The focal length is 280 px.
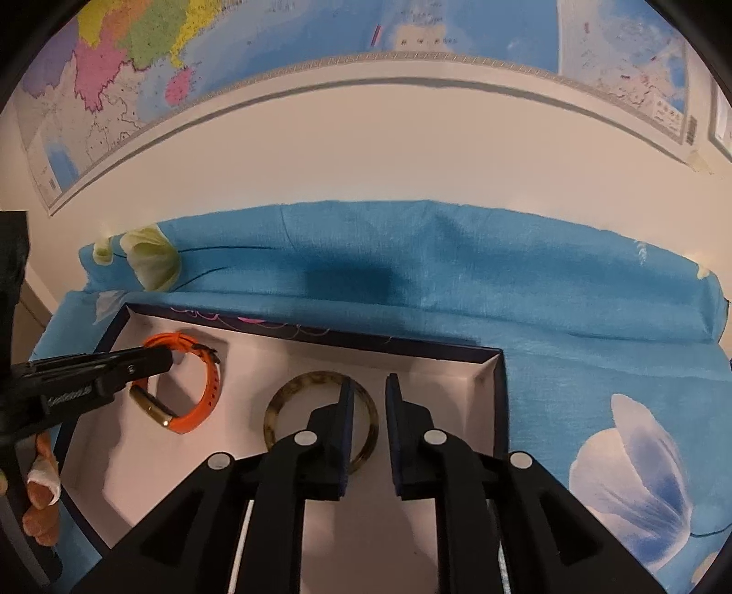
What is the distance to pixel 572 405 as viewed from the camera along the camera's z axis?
0.419ft

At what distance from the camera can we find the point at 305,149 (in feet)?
0.580

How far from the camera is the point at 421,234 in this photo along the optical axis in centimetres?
19.5

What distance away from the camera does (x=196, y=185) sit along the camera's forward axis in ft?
0.682

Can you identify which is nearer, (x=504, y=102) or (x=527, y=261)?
(x=504, y=102)

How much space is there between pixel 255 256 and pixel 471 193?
184 millimetres

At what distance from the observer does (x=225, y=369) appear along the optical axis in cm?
16.6

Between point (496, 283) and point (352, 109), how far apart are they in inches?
6.49

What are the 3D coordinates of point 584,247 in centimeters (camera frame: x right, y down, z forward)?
(17.0, -5.4, 16.7)

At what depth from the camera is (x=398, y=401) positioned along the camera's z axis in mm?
99

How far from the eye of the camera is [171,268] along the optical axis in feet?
0.867

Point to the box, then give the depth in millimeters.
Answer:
[497,402], 119 millimeters

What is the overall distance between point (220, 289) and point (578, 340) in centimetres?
30.8

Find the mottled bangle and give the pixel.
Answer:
(293,389)

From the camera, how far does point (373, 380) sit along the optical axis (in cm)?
15.3

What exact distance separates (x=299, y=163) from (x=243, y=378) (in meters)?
0.160

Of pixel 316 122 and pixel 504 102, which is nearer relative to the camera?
pixel 504 102

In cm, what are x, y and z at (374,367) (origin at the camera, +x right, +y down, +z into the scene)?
(0.4, 2.9, 15.6)

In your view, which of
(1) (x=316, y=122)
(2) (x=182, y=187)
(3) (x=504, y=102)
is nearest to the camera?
(3) (x=504, y=102)
